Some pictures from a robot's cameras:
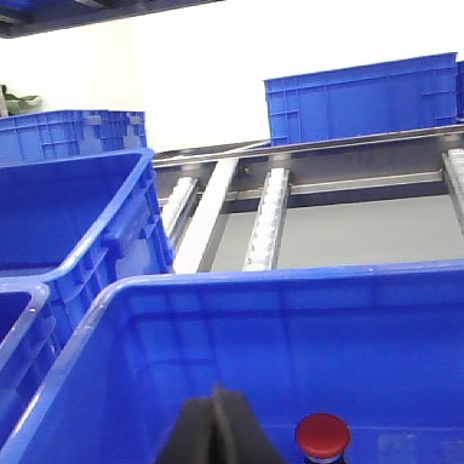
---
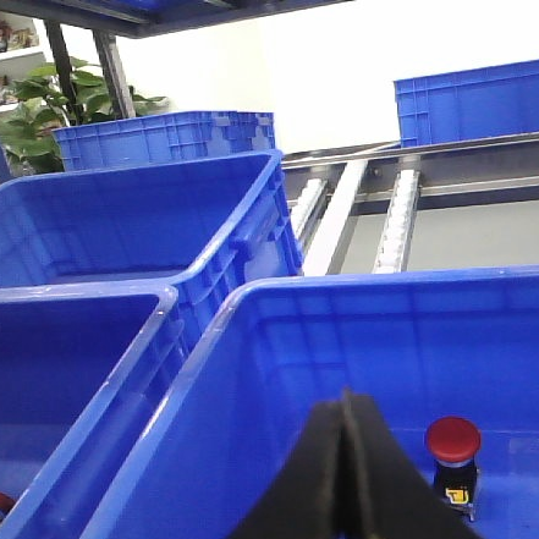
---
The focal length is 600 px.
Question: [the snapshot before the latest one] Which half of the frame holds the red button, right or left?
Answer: right

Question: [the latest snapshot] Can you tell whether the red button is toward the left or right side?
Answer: right

